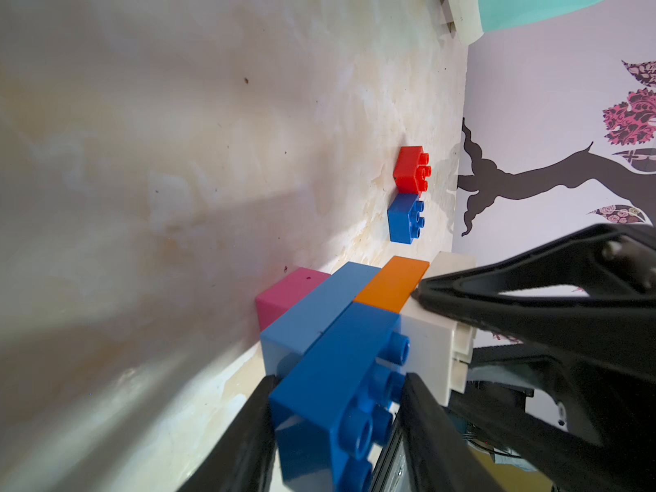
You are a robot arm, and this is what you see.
which is further from the gripper's fingertips, the pink brick at (287, 289) or the oblong blue brick at (335, 362)? give the object's name.
the pink brick

Should the robot move its gripper left or right to get away from the white brick at (430, 340)?
left

